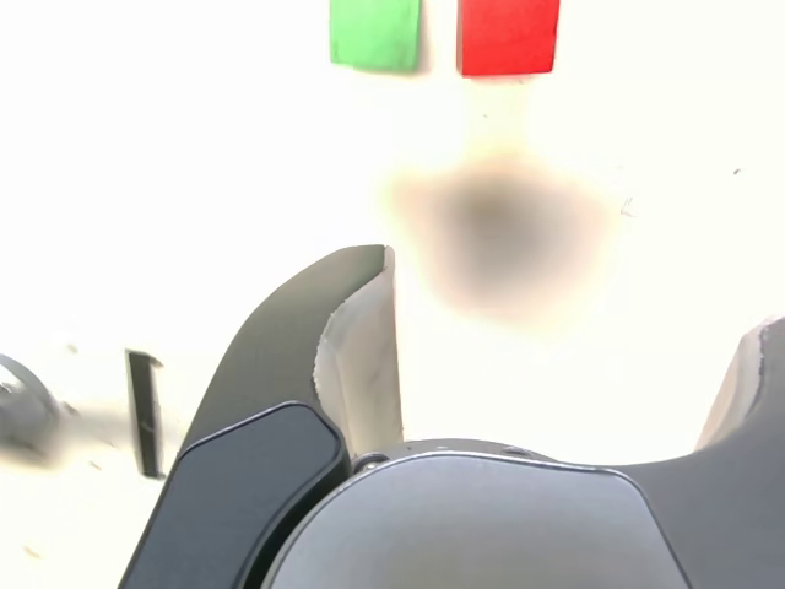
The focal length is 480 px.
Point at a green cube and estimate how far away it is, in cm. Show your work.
Location: (374, 33)
Opposite edges: (330, 35), (418, 35)
Size in pixels = 418 − 330 = 88 px
Real size ≈ 3.8 cm
Depth = focal length × real size / size in pixels = 480 × 3.8 / 88 = 20.7 cm
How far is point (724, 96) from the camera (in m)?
0.25
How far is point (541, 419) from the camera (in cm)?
37.4
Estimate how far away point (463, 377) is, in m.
0.35
